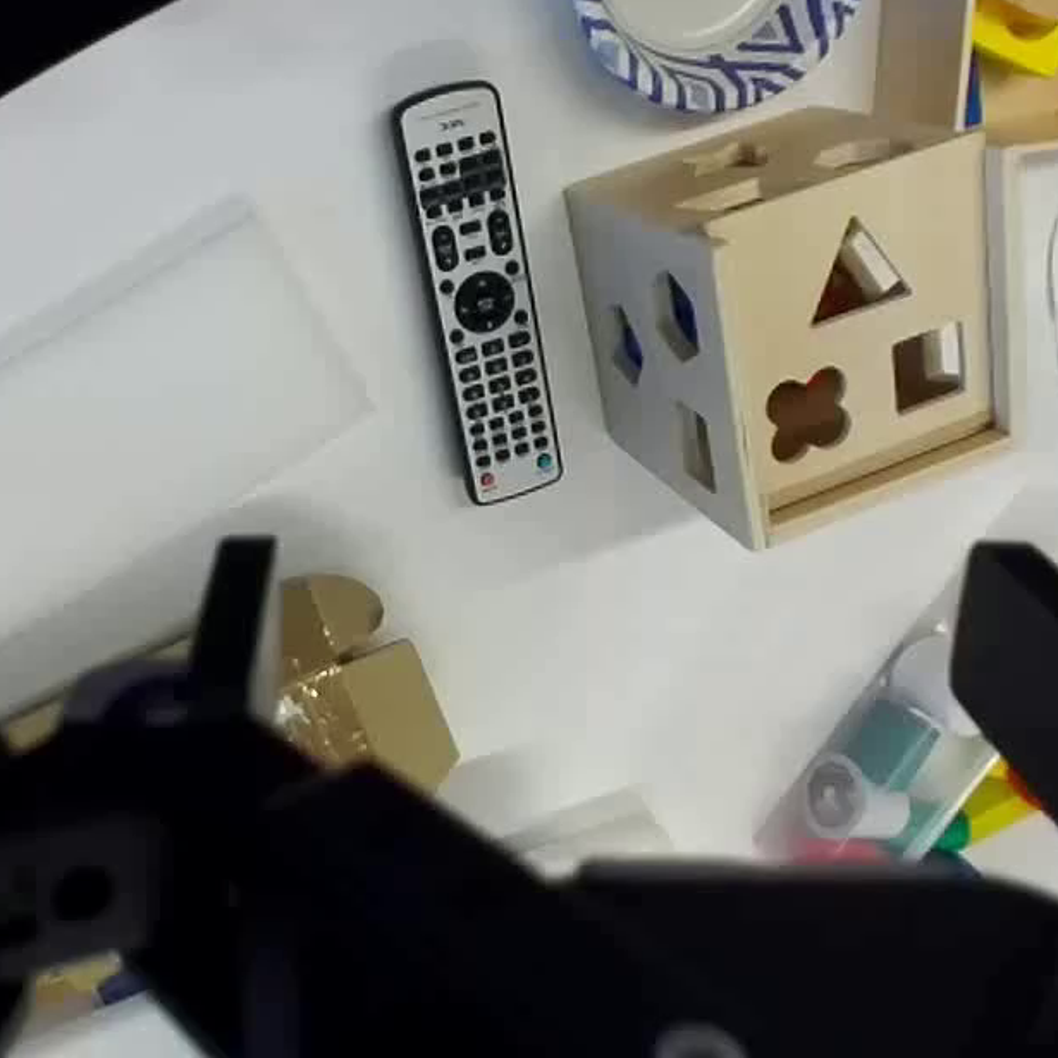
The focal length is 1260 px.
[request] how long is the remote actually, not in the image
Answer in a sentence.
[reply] At full length, the remote measures close to 203 millimeters.
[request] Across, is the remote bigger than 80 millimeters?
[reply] No.
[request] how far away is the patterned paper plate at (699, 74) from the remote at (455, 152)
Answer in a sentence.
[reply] Measured point to point, the remote at (455, 152) and the patterned paper plate at (699, 74) are 121 millimeters apart.
